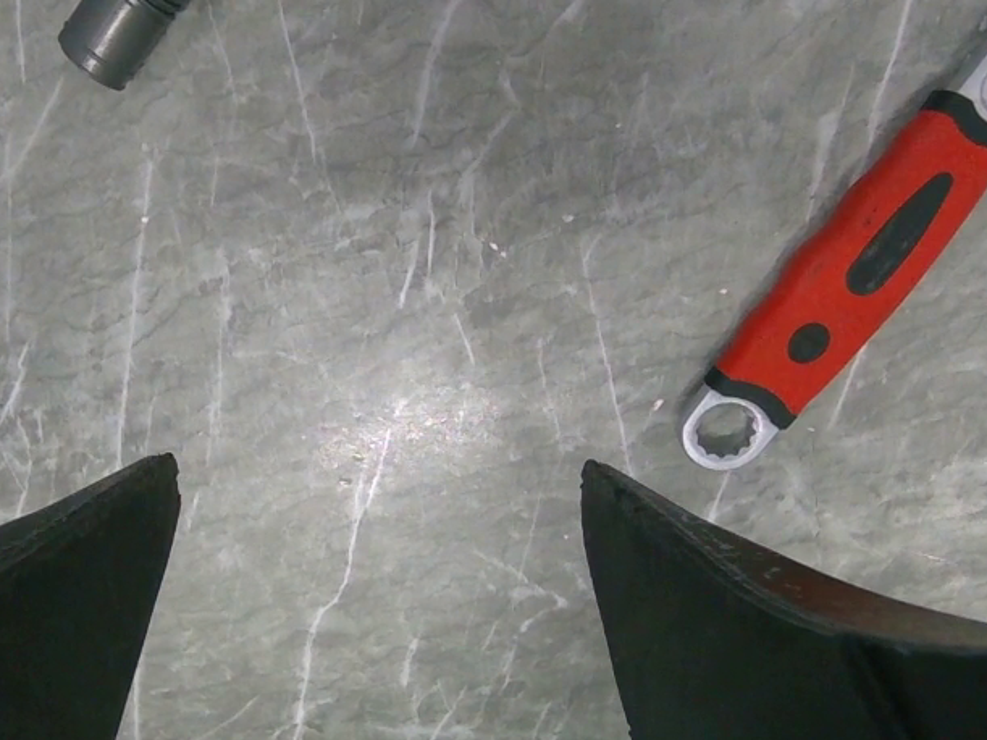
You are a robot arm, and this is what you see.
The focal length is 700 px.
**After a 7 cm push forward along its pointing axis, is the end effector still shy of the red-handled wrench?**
yes

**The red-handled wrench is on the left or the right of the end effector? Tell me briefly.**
Should be right.

